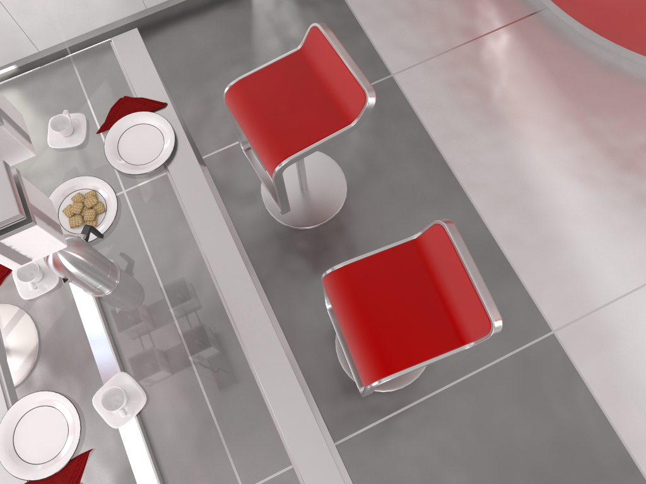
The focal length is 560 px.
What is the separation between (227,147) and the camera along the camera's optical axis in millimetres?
2816

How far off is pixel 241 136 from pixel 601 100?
1.83m

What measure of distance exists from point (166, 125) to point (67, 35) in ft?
5.46

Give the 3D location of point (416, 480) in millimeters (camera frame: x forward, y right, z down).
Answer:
(2282, 382, 974)

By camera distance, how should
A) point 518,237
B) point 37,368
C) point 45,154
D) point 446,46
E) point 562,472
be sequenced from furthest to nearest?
point 446,46, point 518,237, point 562,472, point 45,154, point 37,368

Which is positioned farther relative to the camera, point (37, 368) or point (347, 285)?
point (347, 285)

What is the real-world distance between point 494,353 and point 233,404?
140 centimetres

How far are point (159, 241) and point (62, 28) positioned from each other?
6.23ft

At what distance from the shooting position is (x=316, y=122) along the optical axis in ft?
6.55

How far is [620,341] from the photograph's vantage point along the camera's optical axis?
7.99 feet

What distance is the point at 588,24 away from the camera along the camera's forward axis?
2851 millimetres

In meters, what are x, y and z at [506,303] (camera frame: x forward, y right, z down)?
(2.51, 0.82, 0.28)

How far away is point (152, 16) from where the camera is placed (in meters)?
3.10

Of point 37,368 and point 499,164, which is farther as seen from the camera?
point 499,164

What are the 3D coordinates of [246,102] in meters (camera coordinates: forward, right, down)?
(2.04, -0.28, -0.51)

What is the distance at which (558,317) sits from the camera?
2.48 metres

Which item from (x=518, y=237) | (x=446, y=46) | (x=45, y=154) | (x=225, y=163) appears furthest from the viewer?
(x=446, y=46)

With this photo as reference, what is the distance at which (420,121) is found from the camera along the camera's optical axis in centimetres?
283

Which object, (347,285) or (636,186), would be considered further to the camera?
(636,186)

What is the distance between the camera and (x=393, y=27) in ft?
9.92

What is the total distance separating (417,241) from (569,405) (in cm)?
113

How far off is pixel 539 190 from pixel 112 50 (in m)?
1.96

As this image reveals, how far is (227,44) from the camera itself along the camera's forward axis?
3.02 meters
